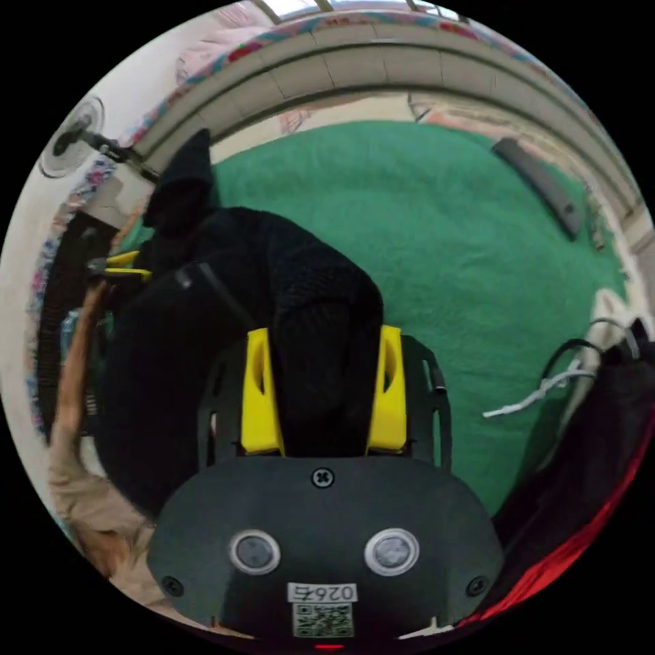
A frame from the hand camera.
(1) Estimate depth: pixel (344, 250).
Solution: Maybe 22.8 cm.
